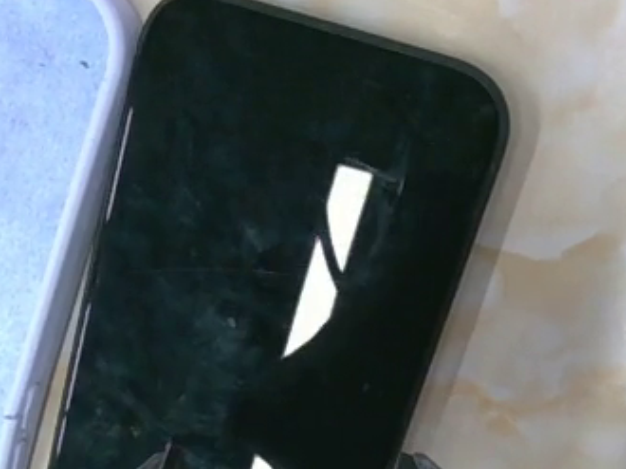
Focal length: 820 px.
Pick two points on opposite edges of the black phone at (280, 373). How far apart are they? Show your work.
Real span ≈ 7.1 cm
Edges: (83, 311), (411, 414)
Apparent span = √((411 - 83)² + (414 - 311)²) = 344 px
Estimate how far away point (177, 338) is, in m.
0.168
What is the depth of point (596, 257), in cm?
14.7
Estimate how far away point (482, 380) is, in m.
0.159
